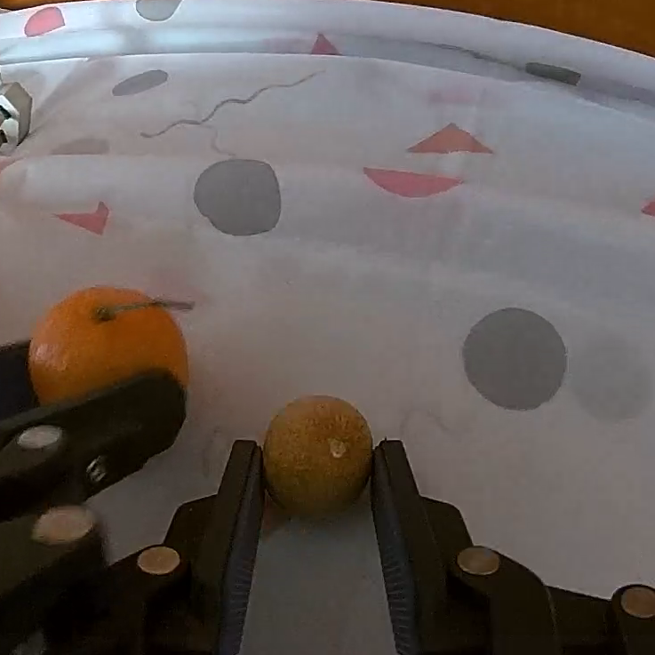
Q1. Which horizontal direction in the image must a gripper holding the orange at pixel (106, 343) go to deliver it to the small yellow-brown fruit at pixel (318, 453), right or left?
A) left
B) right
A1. B

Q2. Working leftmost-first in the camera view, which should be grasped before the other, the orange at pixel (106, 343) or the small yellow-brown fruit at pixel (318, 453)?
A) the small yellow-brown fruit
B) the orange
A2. B

